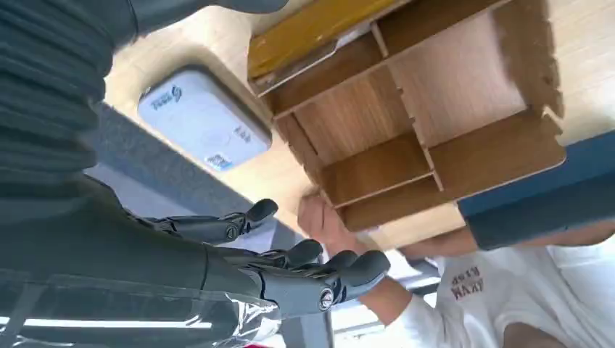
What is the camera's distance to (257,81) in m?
0.25

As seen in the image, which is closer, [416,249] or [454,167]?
[454,167]

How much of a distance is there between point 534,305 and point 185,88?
78.0 cm

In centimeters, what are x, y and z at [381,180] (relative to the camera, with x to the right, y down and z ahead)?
(6.9, 0.4, 29.5)

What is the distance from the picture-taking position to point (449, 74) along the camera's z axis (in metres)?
0.28

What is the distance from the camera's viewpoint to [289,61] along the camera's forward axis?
0.794ft

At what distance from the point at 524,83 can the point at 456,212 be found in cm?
38.0

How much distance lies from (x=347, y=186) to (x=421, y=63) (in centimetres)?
13.1

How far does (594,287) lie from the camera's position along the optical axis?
0.57 meters

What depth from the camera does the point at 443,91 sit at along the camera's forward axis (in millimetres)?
288

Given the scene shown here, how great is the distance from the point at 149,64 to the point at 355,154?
0.717 feet

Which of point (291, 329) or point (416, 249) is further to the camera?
point (291, 329)

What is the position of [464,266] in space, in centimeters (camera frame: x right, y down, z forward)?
(39.6, 22.9, 78.9)

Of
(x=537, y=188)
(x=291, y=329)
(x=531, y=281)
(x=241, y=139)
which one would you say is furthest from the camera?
(x=291, y=329)

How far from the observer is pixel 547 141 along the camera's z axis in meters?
0.27

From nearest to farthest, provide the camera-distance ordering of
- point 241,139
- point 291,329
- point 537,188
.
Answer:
point 241,139 → point 537,188 → point 291,329

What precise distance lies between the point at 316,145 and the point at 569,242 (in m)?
0.53

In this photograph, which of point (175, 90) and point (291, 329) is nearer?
point (175, 90)

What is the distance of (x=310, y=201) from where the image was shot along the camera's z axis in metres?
0.51

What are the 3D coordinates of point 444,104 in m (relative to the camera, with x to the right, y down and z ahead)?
(0.129, -0.068, 0.295)

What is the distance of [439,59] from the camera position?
0.27m

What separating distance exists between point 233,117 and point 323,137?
0.10m

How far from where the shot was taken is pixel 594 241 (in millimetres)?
538
